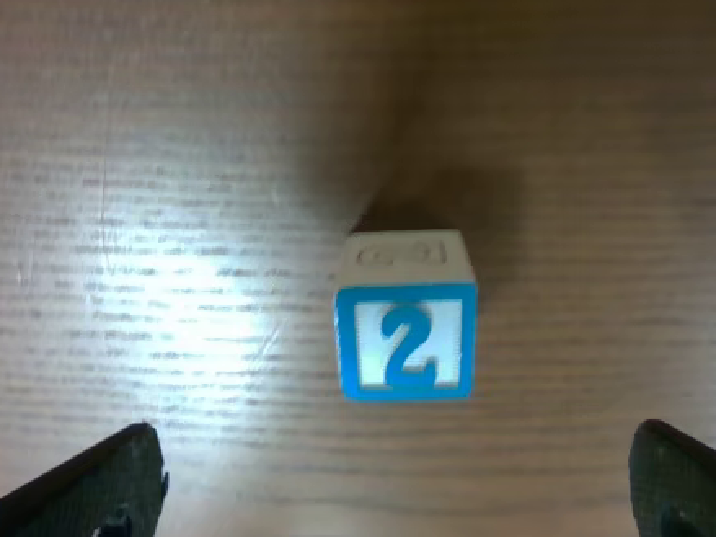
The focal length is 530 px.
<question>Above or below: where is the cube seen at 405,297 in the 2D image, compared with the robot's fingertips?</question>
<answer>In the 2D image, the cube seen at 405,297 is above the robot's fingertips.</answer>
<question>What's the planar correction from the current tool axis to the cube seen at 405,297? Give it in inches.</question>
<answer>Shift 0.1 in to the right and 0.8 in up.</answer>
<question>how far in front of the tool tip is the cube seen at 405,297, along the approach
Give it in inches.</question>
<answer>Estimated 1.0 in.</answer>
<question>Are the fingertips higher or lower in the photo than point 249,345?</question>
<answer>The fingertips are lower in the photo.</answer>
